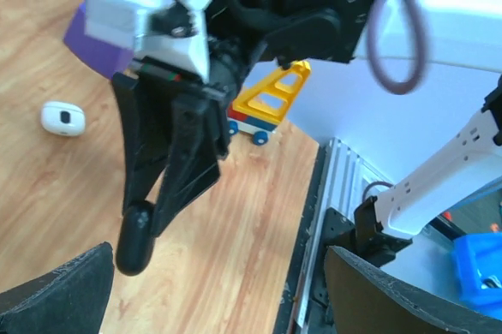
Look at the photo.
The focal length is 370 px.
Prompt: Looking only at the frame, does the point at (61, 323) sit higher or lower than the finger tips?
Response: Lower.

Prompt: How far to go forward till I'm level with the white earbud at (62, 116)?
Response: About 30.7 centimetres.

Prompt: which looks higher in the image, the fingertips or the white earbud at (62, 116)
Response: The white earbud at (62, 116).

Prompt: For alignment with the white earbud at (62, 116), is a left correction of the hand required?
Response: Yes.

